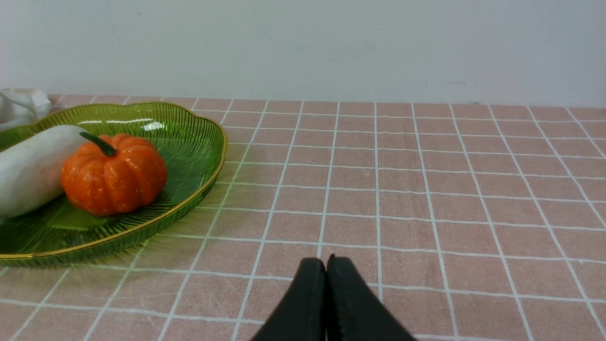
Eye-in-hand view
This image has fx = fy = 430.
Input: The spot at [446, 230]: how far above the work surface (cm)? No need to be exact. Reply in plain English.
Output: It's 0 centimetres up.
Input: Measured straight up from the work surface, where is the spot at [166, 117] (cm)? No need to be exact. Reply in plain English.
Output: Its height is 4 centimetres.
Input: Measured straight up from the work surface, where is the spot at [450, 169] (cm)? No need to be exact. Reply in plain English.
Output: Its height is 0 centimetres.
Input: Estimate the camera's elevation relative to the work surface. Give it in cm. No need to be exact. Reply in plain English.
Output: It's 25 centimetres up.
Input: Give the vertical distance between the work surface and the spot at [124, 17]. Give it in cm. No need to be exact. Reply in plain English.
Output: It's 12 centimetres up.
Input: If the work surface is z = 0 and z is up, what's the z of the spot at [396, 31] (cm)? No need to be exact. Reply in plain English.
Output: Its height is 10 centimetres.
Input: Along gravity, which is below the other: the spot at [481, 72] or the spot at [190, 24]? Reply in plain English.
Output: It's the spot at [481, 72].
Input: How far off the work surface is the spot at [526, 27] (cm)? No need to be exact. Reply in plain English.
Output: Its height is 10 centimetres.
